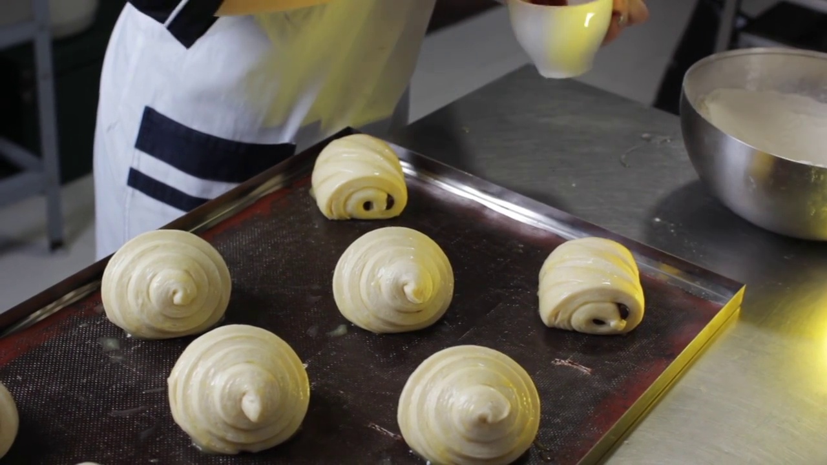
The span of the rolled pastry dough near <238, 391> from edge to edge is 100 mm.
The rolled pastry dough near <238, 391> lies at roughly 946 mm from the camera.
